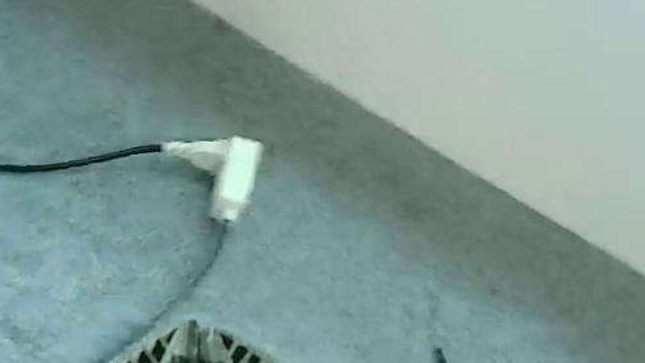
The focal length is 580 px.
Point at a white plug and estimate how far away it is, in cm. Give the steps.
Location: (229, 159)
Opposite edges: (212, 141), (218, 220)
Size in pixels = √((218 - 212)² + (220 - 141)²) = 79 px
Physical size ≈ 4.7 cm
Distance = focal length × physical size / size in pixels = 580 × 4.7 / 79 = 34.5 cm
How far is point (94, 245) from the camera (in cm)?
32.4
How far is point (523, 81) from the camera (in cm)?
39.7
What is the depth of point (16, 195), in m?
0.327
